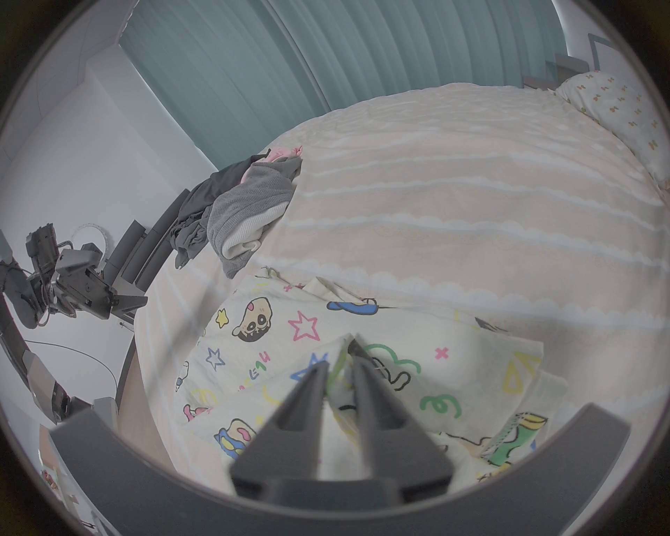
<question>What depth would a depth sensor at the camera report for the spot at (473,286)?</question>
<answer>12.4 cm from the camera.</answer>
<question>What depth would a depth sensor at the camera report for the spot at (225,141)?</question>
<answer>145.4 cm from the camera.</answer>
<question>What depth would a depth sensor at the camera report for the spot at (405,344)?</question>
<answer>8.3 cm from the camera.</answer>
